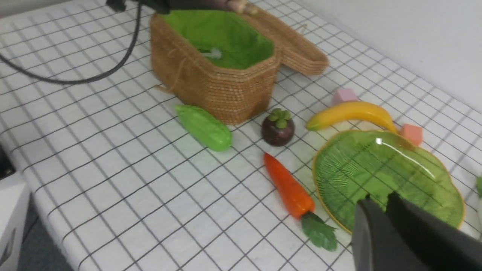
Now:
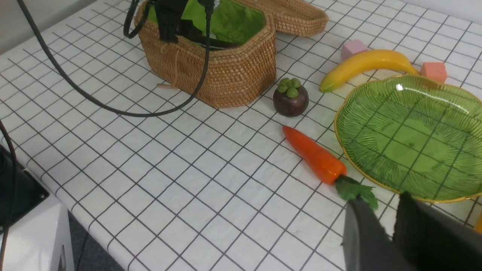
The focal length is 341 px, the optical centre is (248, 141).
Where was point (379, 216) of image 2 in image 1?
[335, 259]
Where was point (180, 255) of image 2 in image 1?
[136, 261]
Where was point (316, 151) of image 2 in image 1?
[290, 183]
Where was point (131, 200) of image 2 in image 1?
[98, 195]
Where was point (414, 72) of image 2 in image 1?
[393, 130]
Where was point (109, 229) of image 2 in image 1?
[70, 220]
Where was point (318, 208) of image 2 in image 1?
[281, 239]
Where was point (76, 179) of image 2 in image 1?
[48, 161]
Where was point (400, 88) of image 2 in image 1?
[379, 142]
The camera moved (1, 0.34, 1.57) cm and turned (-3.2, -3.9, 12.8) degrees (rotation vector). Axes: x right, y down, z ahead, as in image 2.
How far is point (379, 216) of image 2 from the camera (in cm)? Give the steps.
In image 1: (335, 259)
Lens distortion: small
Corrected for the turn = (335, 259) rotated by (3.2, 3.9, -12.8) degrees = (381, 216)
Disparity in x = 381 - 379 = 2 px, too small to triangulate
Estimated depth ≈ 49.0 cm
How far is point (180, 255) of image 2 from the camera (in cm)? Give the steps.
In image 1: (136, 261)
Lens distortion: small
Corrected for the turn = (136, 261) rotated by (3.2, 3.9, -12.8) degrees = (189, 257)
Disparity in x = 189 - 180 = 9 px, too small to triangulate
Estimated depth ≈ 48.0 cm
